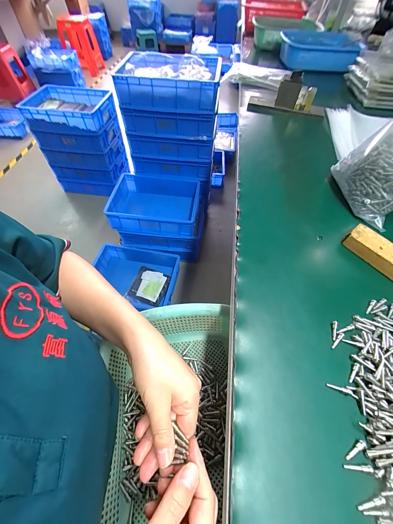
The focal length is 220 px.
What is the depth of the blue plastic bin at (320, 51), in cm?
80.6
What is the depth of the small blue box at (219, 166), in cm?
165.9
